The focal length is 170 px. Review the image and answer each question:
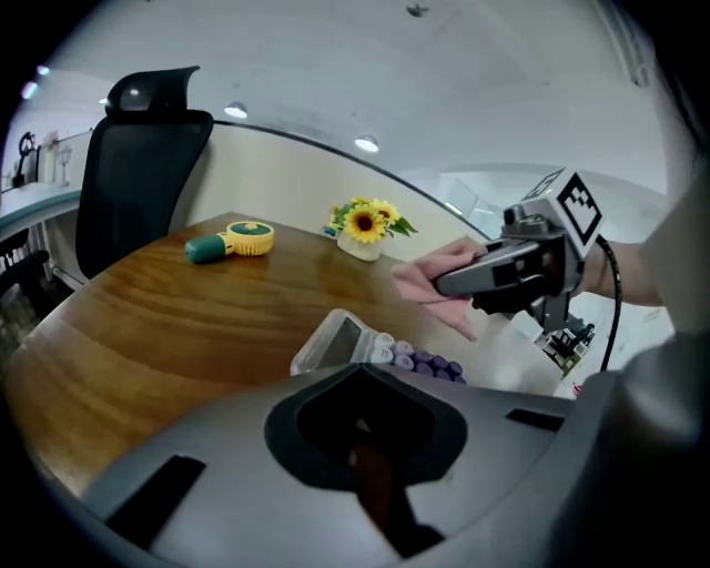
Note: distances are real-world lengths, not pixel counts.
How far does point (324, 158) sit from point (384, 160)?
4.012m

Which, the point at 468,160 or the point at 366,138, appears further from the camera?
the point at 366,138

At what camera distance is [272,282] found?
0.717ft

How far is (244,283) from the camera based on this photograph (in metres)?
0.192

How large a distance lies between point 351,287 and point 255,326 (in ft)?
0.573

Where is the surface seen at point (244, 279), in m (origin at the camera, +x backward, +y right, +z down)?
(-0.199, -0.153, -0.004)

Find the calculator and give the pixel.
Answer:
[353,346]

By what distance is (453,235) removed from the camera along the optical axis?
67.4cm

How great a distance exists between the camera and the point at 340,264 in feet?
1.218

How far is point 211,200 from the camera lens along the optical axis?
40.0cm

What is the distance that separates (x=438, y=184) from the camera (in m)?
2.915

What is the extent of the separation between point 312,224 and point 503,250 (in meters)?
0.514

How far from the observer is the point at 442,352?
0.217 meters

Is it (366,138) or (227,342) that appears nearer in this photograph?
(227,342)

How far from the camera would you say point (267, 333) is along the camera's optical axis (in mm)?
146

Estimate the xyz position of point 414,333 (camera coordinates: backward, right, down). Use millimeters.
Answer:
(-239, 84, 77)

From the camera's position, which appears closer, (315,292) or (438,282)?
(438,282)

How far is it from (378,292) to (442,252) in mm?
176
